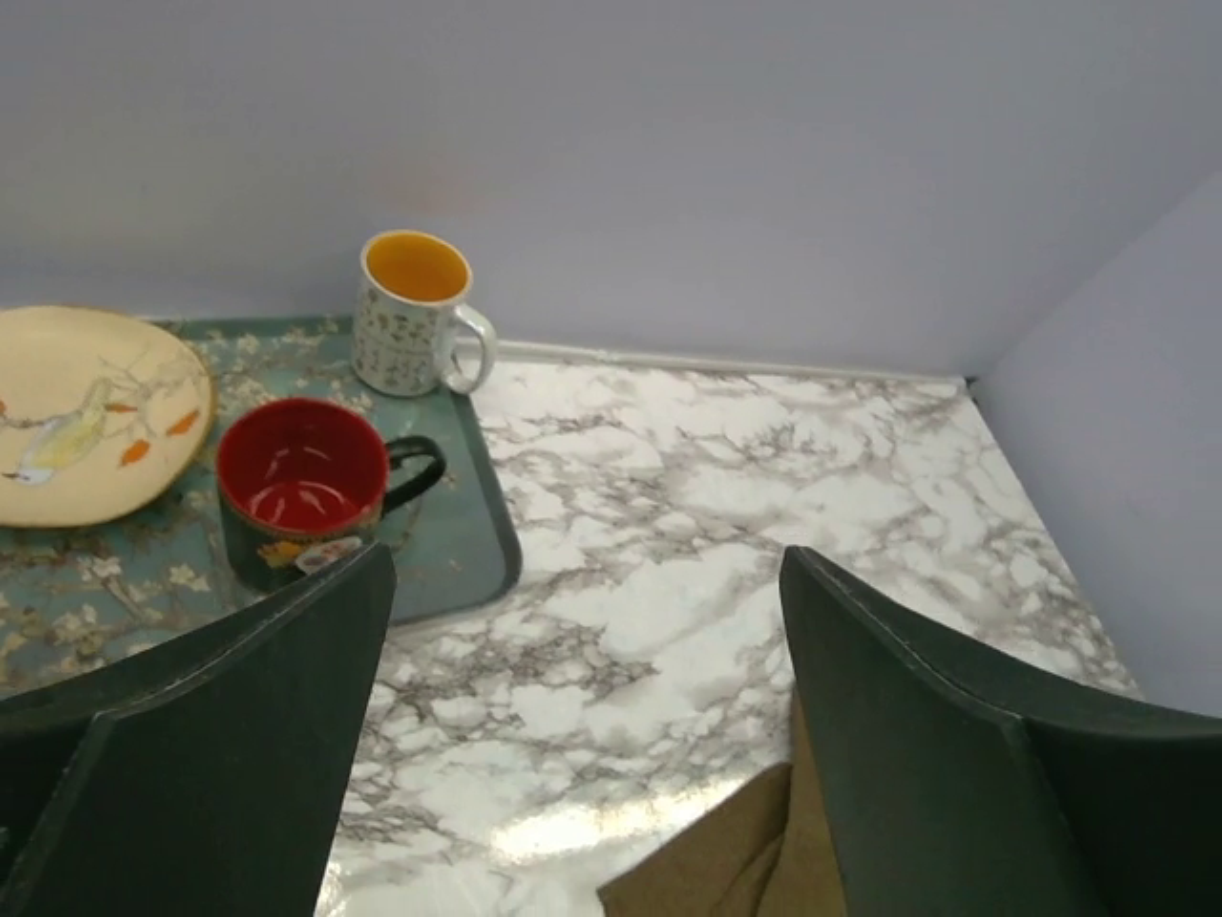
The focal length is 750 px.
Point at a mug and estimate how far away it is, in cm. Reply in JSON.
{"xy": [413, 310], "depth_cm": 58.5}
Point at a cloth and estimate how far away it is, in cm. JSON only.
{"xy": [757, 858], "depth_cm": 55.6}
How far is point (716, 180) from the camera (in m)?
0.657
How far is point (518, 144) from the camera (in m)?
0.588
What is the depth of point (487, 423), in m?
0.698
